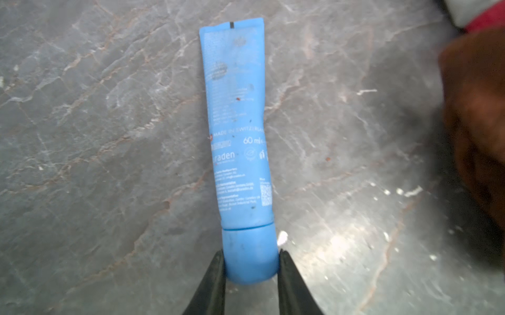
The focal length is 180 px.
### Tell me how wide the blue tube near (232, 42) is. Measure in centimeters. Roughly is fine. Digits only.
3

